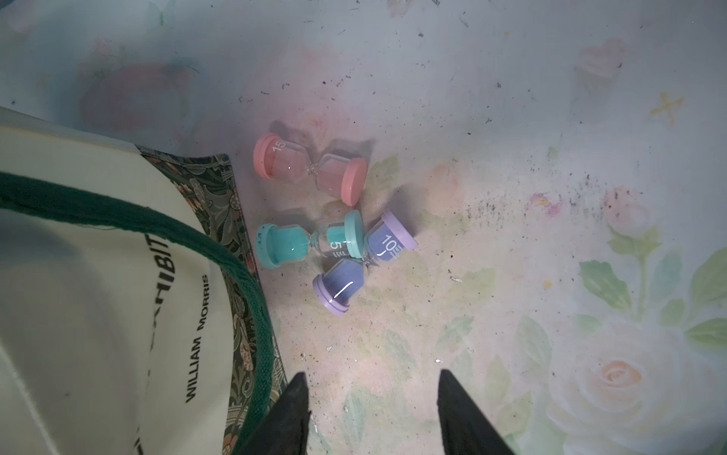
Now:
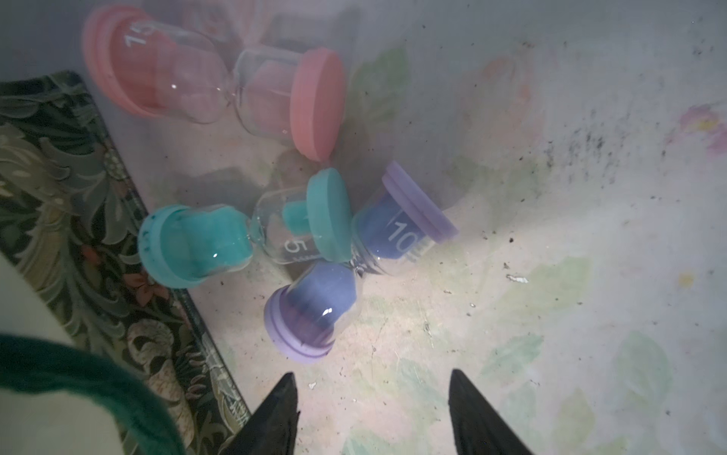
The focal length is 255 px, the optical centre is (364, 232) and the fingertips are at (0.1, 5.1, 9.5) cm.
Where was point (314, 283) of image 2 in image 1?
[341, 269]
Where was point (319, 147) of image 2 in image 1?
[352, 200]
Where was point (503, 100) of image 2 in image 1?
[444, 184]
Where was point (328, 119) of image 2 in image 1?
[358, 187]
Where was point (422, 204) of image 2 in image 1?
[402, 232]
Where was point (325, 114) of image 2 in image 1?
[357, 185]
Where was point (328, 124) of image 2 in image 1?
[357, 189]
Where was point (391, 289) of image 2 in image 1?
[384, 282]
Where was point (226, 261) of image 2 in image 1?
[295, 254]
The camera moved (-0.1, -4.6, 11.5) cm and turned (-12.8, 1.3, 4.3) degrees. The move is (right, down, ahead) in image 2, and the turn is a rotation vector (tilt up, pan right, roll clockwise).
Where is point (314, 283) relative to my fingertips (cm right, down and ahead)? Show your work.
Same point in image 1: (341, 269)
Lens distortion: small
With the camera's turn undone = (341, 269) rotated by (12.8, -1.3, -4.3) degrees = (336, 214)
Parallax in y = 214 − 283 = -69 px
Pixels from centre = 214 − 232 = -18 px
Depth = (focal length × move down − pixels from centre × move ahead) ÷ parallax = (255 × (-4.6) − (-18) × 11.5) ÷ (-69) = (-1173 − (-207)) ÷ (-69) = -966 ÷ (-69) = 14.0 cm
Right of the camera ≈ -2.7 cm
Down from the camera ≈ 2.6 cm
From the fingertips = (right, down, depth) − fingertips = (-2.7, 2.6, 14.0) − (0.1, 5.1, 9.5) = (-2.8, -2.5, 4.5) cm
Between the fingers? no
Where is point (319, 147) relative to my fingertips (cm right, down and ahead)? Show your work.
Same point in image 1: (352, 200)
Lens distortion: small, but non-square pixels can throw off triangulation
Depth by eye ≈ 11.9 cm
Right of the camera ≈ -2.1 cm
Down from the camera ≈ -3.7 cm
From the fingertips = (right, down, depth) − fingertips = (-2.1, -3.7, 11.9) − (0.1, 5.1, 9.5) = (-2.2, -8.8, 2.4) cm
Between the fingers? no
